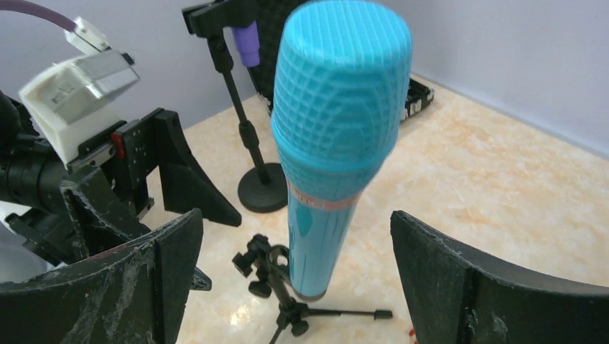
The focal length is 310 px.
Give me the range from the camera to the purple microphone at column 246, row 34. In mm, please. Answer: 374
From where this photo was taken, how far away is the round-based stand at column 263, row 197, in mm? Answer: 533
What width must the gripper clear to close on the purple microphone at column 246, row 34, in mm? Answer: 29
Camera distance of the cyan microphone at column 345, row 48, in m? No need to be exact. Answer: 0.08
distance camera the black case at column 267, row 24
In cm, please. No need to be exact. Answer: 66
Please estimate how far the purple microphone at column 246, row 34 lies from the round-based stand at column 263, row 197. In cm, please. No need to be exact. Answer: 26
